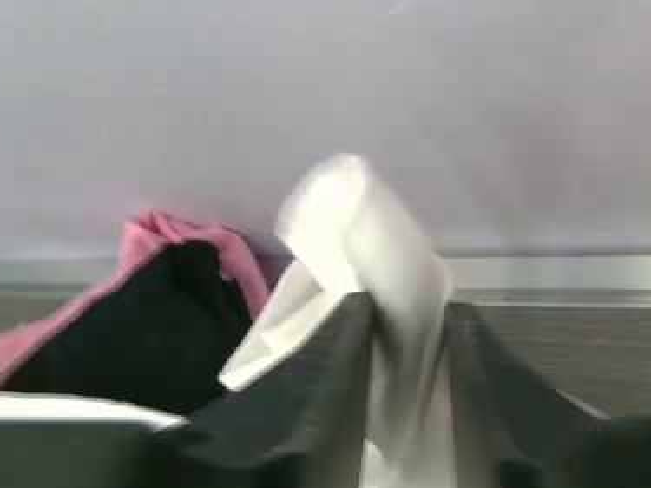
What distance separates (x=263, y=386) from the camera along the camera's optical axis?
9.5cm

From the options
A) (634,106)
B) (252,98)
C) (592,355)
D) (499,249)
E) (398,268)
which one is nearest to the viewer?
(398,268)

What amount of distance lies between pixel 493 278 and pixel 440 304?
26.9 cm

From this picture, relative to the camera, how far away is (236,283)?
0.432 metres

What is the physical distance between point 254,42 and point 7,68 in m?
0.129

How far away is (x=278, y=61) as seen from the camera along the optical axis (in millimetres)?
277

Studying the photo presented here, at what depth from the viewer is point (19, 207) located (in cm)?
50.9

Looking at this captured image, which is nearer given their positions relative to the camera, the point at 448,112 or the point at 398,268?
the point at 398,268

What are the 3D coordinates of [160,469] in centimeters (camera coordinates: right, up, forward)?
(-0.9, -1.2, 3.8)

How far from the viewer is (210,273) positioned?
42.3 centimetres

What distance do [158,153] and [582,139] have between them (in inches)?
8.76

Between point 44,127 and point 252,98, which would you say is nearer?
point 252,98

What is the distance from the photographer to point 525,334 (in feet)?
1.257

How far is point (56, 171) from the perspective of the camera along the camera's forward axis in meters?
0.430

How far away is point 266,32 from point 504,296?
220 mm

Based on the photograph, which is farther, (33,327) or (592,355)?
(33,327)

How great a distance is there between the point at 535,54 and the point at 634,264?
0.610ft

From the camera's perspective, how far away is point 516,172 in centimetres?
32.2

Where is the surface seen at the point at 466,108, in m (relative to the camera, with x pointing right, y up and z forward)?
(0.059, 0.057, 0.280)

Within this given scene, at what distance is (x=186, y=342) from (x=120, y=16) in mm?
197

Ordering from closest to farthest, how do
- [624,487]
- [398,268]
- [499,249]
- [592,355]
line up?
[624,487] → [398,268] → [592,355] → [499,249]

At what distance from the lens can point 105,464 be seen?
0.116 ft

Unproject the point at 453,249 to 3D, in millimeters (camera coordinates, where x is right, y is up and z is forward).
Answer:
(81, -3, 420)
